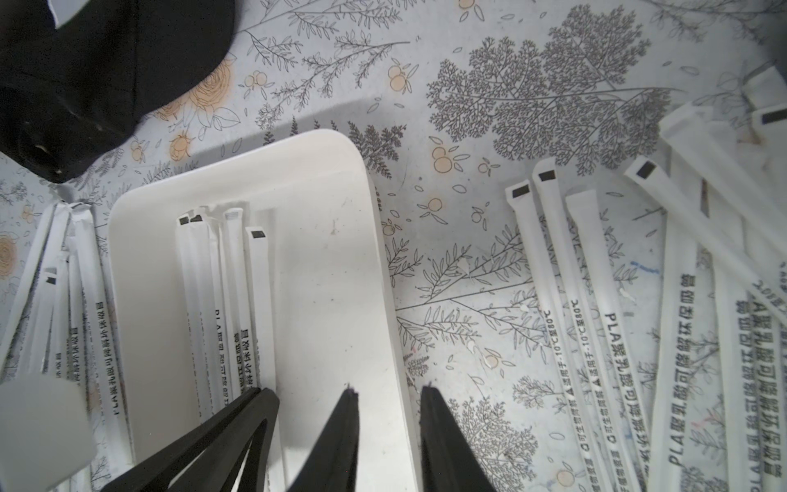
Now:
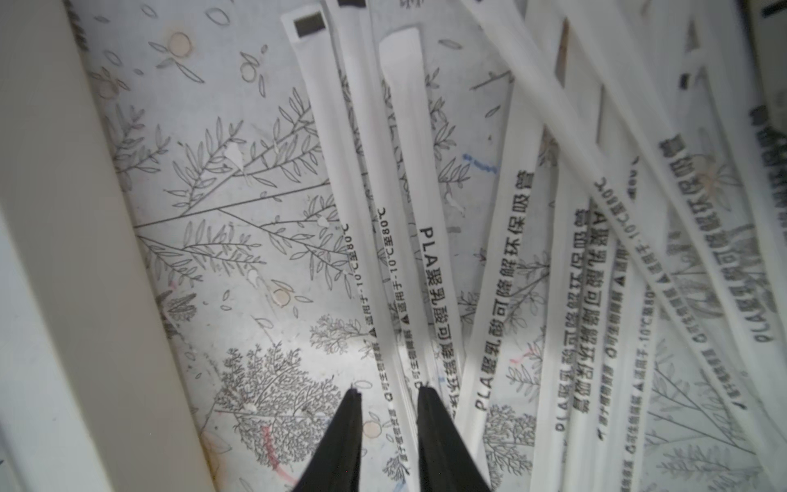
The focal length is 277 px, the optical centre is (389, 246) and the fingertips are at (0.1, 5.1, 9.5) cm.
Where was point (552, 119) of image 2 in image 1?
[707, 241]
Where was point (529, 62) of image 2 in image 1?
[683, 207]
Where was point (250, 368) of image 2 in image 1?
[464, 415]
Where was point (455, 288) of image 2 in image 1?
[633, 359]
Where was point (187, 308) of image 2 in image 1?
[422, 366]
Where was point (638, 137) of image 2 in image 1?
[781, 248]
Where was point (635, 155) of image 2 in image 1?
[781, 261]
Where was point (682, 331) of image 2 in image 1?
out of view
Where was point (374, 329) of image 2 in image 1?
[571, 389]
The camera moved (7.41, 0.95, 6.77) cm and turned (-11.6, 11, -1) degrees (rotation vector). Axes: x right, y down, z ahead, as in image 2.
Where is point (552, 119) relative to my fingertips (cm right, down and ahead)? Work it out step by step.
Same point in image 1: (707, 241)
Lens distortion: small, but non-square pixels can throw off triangulation
Estimated depth ≈ 9.5 cm
Right of the camera ≈ 5.6 cm
Down from the camera ≈ -4.0 cm
Offset = (right, down, depth) - fingertips = (5.6, -4.0, 9.5) - (0.1, 5.1, 9.5) = (5.5, -9.1, 0.0) cm
Is that point where the fingertips would close? no
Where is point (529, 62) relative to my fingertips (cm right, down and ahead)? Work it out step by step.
Same point in image 1: (683, 207)
Lens distortion: small, but non-square pixels can throw off triangulation
Estimated depth ≈ 9.0 cm
Right of the camera ≈ 4.6 cm
Down from the camera ≈ -5.6 cm
Offset = (right, down, depth) - fingertips = (4.6, -5.6, 9.0) - (0.1, 5.1, 9.5) = (4.5, -10.7, -0.5) cm
Is that point where the fingertips would close? no
